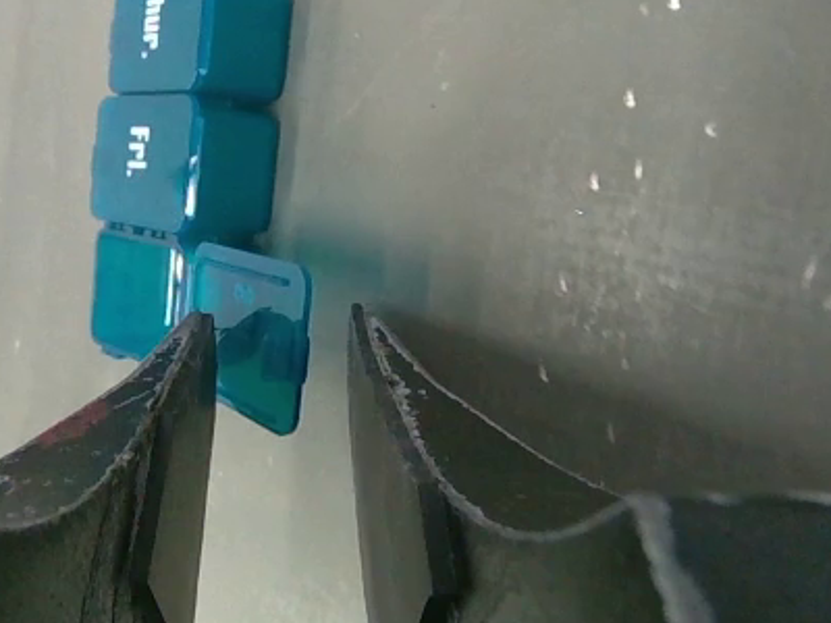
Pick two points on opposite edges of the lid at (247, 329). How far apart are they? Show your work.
Real size: about 2.9 cm
Opposite edges: (244, 414), (251, 255)
Apparent size = sqrt((251 - 244)^2 + (414 - 255)^2) = 159 px
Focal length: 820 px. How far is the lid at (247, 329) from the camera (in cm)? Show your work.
Depth = focal length * real size / apparent size = 820 * 2.9 / 159 = 15.0 cm
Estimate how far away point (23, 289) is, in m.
0.28
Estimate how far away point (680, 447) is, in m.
0.11
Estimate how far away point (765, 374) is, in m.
0.10
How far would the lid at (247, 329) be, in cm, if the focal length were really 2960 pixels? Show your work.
Depth = focal length * real size / apparent size = 2960 * 2.9 / 159 = 54.0 cm
